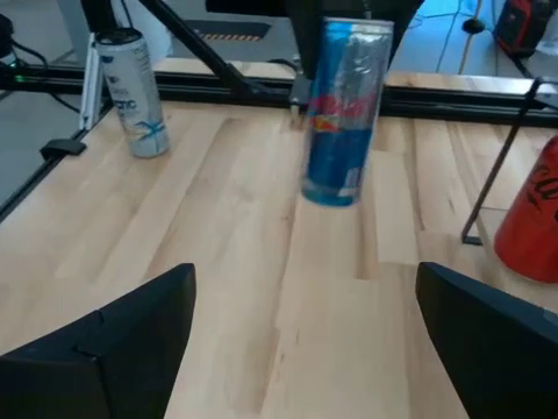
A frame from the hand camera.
How far should the jaws open to grab the white canned beverage at x=121, y=42? Tell me briefly.
=> I'd estimate 5.6 centimetres.
How big is the white canned beverage at x=121, y=42 along its longest side? Tell me briefly.
=> around 15.9 centimetres
Is the white canned beverage at x=121, y=42 nearer to the camera than the blue-tab can at x=356, y=40, or the other way round? Tell me briefly.
=> The blue-tab can is closer to the camera.
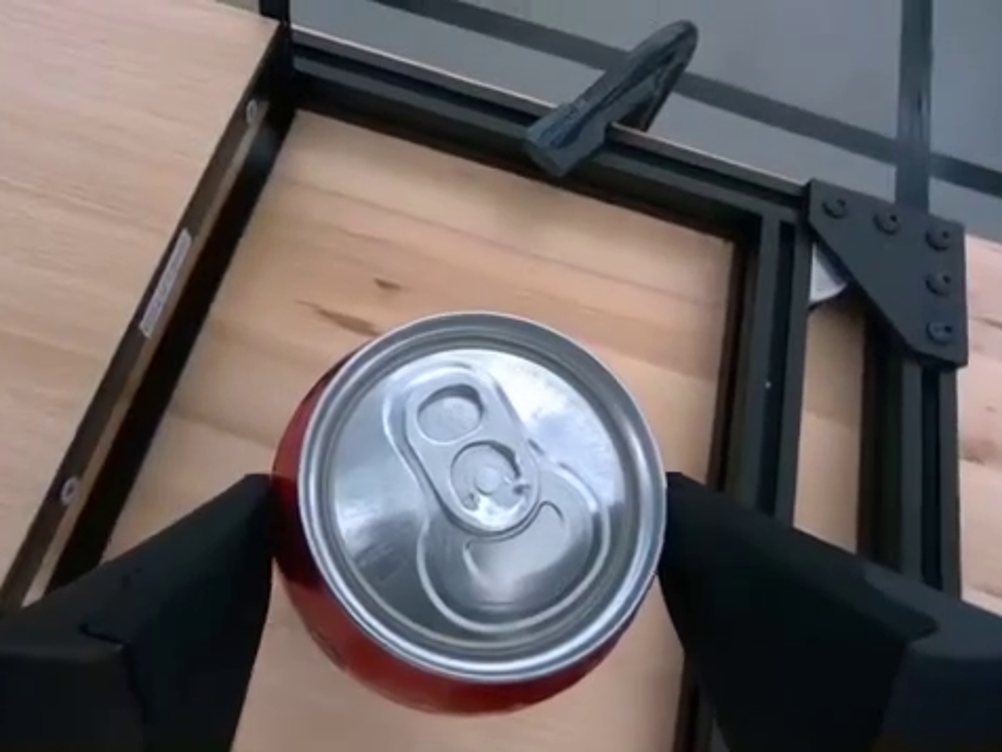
How far should the jaws open to grab the red cola can? Tell me briefly.
=> I'd estimate 5.4 centimetres.
